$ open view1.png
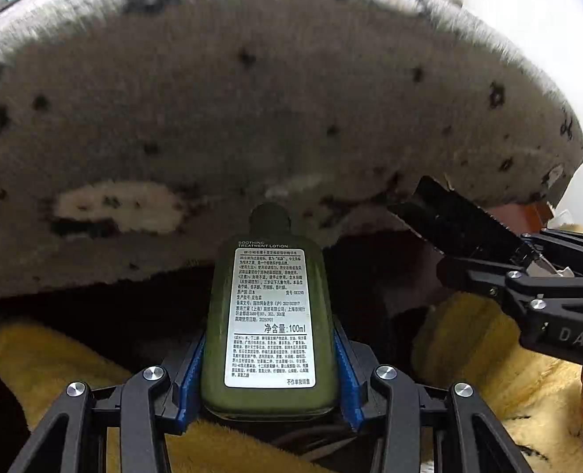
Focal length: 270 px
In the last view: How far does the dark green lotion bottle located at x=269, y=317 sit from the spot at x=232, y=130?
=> About 3.6 inches.
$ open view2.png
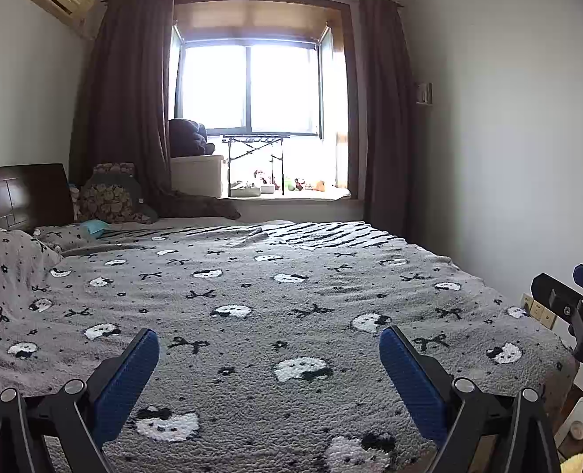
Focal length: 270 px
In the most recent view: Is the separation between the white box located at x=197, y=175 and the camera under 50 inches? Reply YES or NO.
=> NO.
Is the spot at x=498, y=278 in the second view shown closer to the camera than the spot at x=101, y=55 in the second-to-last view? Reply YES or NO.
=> NO.
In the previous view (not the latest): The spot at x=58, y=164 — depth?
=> About 3.9 inches.
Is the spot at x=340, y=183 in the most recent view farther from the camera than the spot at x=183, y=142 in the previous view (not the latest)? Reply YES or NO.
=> YES.
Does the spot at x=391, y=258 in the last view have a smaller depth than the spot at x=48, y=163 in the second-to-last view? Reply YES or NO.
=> NO.
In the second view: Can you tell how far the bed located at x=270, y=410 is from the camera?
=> About 12.6 inches.
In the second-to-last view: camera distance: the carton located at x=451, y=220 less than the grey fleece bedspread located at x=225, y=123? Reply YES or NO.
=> NO.
